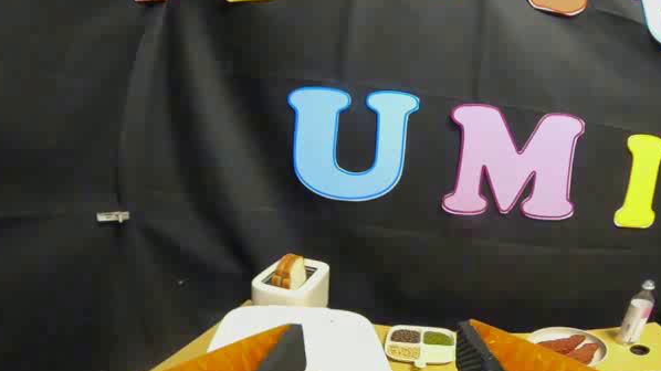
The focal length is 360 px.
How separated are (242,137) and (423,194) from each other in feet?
1.633

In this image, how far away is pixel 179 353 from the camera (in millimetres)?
600

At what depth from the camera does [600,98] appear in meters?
0.688

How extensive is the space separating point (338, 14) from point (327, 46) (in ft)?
0.361

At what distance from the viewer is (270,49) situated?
2.839ft

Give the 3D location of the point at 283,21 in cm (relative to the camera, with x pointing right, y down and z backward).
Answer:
(-14.2, -49.7, -85.3)

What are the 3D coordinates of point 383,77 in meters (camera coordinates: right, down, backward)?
(0.125, -0.303, -0.826)

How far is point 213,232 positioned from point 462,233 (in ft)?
2.190

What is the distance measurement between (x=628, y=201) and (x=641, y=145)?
0.177 meters

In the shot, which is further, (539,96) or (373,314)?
(373,314)

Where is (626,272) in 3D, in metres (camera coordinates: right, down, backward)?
(0.826, 0.306, -0.714)

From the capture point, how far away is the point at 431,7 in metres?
0.782

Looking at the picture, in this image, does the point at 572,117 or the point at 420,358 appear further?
the point at 572,117

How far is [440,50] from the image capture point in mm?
793

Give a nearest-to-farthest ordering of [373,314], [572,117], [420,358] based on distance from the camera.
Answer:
[420,358] → [572,117] → [373,314]

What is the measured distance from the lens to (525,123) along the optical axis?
0.757 meters

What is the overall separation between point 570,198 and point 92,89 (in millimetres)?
1318

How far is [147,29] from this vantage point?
89.8 centimetres

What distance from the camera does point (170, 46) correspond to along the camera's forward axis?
912 mm

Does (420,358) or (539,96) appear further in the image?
(539,96)

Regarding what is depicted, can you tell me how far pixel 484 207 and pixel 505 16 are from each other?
57.1cm

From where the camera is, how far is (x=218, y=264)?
95.3 centimetres

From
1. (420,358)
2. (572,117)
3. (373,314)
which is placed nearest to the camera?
(420,358)
